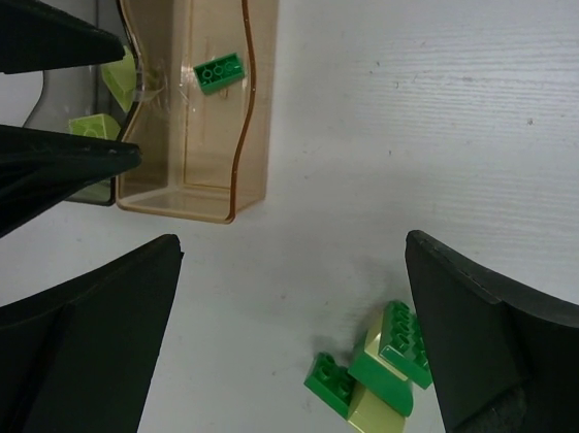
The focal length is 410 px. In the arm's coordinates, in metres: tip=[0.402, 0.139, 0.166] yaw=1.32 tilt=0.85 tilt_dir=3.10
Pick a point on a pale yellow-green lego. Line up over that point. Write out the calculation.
Pale yellow-green lego: pixel (372, 417)
Spot straight below the gripper: (347, 206)
Gap right in the image ≈ 0.019 m
Gap up in the image ≈ -0.129 m
Image right, in the arm's axes = (cos(yaw), sin(yaw)) = (cos(1.32), sin(1.32)) = (0.248, 0.969)
Image up, in the arm's axes = (-sin(yaw), cos(yaw)) = (-0.969, 0.248)
Move = gap right × image right + gap up × image up = 0.019 × (0.248, 0.969) + (-0.129) × (-0.969, 0.248) = (0.130, -0.014) m
Target = tip + move = (0.402, 0.139) + (0.130, -0.014) = (0.532, 0.125) m
Length of the move = √(0.130² + (-0.014)²) = 0.131 m
Lined up before the move (within 0.02 m)? 0.131 ≥ 0.02, so no
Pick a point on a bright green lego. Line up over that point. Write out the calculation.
Bright green lego: pixel (218, 72)
Spot straight below the gripper: (347, 206)
Gap right in the image ≈ -0.087 m
Gap up in the image ≈ 0.093 m
Image right, in the arm's axes = (cos(yaw), sin(yaw)) = (cos(1.32), sin(1.32)) = (0.248, 0.969)
Image up, in the arm's axes = (-sin(yaw), cos(yaw)) = (-0.969, 0.248)
Move = gap right × image right + gap up × image up = -0.087 × (0.248, 0.969) + 0.093 × (-0.969, 0.248) = (-0.112, -0.061) m
Target = tip + move = (0.402, 0.139) + (-0.112, -0.061) = (0.290, 0.078) m
Length of the move = √((-0.112)² + (-0.061)²) = 0.128 m
Lined up before the move (within 0.02 m)? 0.128 ≥ 0.02, so no
